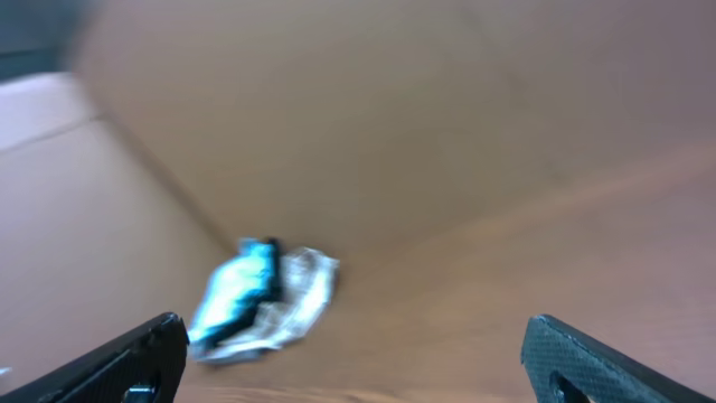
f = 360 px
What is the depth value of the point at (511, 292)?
43.1 cm.
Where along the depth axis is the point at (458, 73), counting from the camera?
55.4 cm.
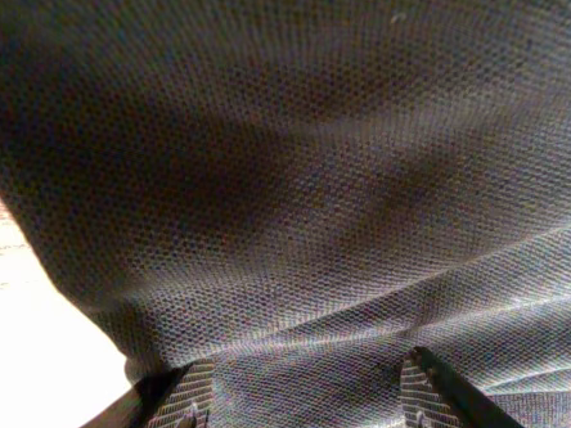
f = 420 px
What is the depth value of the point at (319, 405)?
9.9 cm.
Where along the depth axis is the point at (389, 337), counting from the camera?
9.1 cm.
